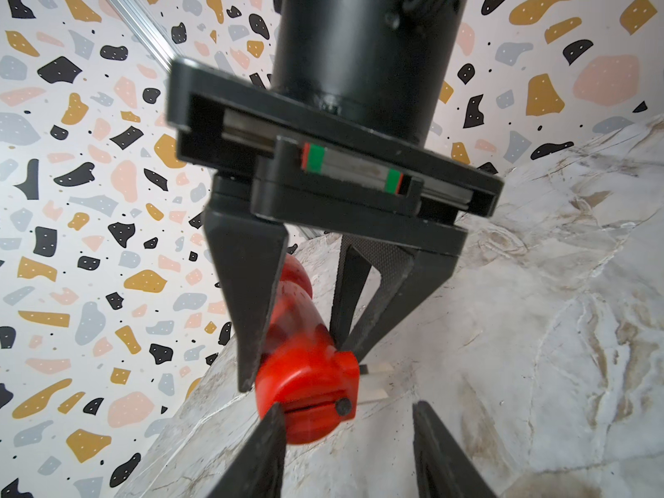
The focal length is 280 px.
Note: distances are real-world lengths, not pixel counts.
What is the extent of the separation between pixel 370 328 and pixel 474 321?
0.177 m

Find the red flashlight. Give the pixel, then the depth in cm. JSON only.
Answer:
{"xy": [303, 375], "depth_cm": 9.4}

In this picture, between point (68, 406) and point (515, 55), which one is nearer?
point (515, 55)

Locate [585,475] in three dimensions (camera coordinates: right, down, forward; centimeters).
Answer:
(13.2, 11.0, 13.3)

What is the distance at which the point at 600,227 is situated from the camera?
0.732 feet

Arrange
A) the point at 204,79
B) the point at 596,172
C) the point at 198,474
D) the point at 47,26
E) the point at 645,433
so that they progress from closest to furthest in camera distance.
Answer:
the point at 204,79, the point at 645,433, the point at 596,172, the point at 198,474, the point at 47,26

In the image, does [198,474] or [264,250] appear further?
[198,474]

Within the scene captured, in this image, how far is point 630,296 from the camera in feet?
0.574

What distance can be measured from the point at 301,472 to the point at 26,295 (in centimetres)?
49.4

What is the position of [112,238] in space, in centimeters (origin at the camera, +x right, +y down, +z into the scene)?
(-39.0, -1.7, 52.4)

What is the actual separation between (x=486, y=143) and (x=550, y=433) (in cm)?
39.2

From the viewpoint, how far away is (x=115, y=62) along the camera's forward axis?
572mm

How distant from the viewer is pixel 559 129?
372mm

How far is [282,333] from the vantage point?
0.370 feet

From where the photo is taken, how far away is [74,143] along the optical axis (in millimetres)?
514

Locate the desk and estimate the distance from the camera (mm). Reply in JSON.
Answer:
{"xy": [601, 301], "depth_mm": 184}

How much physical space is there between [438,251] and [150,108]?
2.288 ft

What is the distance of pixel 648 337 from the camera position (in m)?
0.154

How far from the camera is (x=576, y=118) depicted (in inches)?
14.03

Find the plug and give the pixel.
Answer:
(372, 393)
